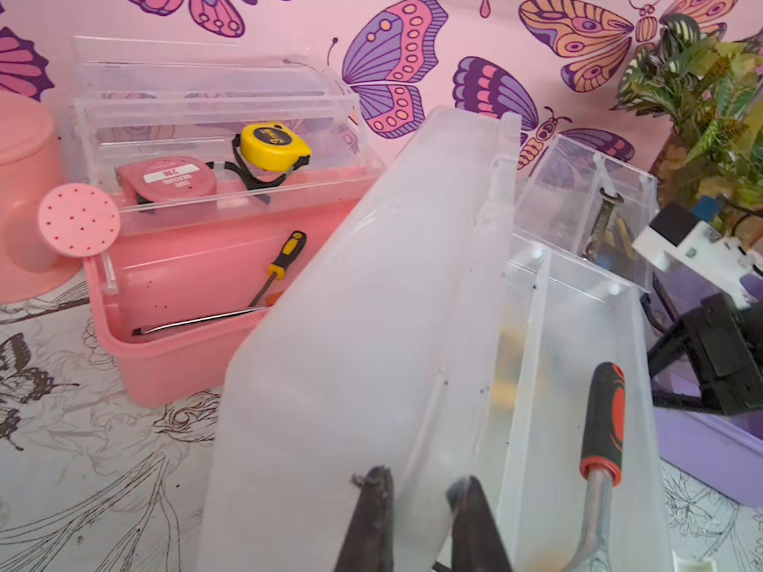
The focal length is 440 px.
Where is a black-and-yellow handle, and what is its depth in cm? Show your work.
Pixel: (296, 241)
Edges: (272, 277), (303, 232)
Span in the image = √((303 - 272)² + (277 - 232)²) = 55 px
True span ≈ 5.1 cm
Distance from the camera = focal length × true span / span in the image = 440 × 5.1 / 55 = 40.8 cm
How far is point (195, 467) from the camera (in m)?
0.288
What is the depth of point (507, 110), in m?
0.641
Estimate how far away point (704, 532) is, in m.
0.349
